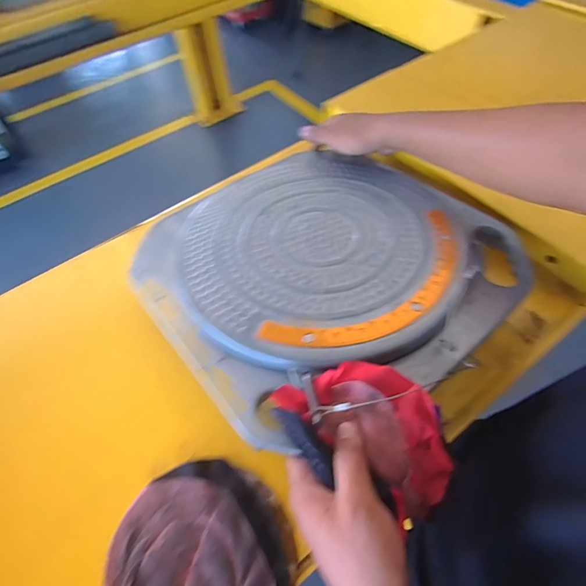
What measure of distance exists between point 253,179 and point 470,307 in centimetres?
32.6

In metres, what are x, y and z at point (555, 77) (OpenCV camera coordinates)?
(0.578, -0.476, 0.810)

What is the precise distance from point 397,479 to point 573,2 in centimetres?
105.2

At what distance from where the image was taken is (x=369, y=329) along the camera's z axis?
0.348 metres

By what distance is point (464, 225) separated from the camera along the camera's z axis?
1.457ft

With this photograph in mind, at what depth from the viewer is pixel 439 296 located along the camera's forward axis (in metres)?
0.367

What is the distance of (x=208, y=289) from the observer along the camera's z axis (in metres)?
0.396

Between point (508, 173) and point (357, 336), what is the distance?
9.57 inches

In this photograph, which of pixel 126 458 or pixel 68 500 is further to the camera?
pixel 126 458

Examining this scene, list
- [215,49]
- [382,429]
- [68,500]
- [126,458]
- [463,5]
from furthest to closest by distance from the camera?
[215,49]
[463,5]
[126,458]
[68,500]
[382,429]

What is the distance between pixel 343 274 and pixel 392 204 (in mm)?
137

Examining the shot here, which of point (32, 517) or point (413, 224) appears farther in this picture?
point (32, 517)

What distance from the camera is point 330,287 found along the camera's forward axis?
1.259ft

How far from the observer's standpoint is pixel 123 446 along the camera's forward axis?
24.90 inches

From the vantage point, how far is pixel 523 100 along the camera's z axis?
0.908 metres

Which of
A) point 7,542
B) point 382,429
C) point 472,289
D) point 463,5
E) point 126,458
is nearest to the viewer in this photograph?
point 382,429

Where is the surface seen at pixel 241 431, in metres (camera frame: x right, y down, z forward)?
(-0.044, 0.119, 0.318)

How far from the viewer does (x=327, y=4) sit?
1.320 m

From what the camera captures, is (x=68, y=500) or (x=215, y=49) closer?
(x=68, y=500)

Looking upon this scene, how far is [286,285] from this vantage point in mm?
391

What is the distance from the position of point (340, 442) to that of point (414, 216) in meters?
0.286

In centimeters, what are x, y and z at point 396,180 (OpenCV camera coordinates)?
(14.0, -15.2, 49.7)

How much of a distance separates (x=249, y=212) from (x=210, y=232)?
0.186 ft
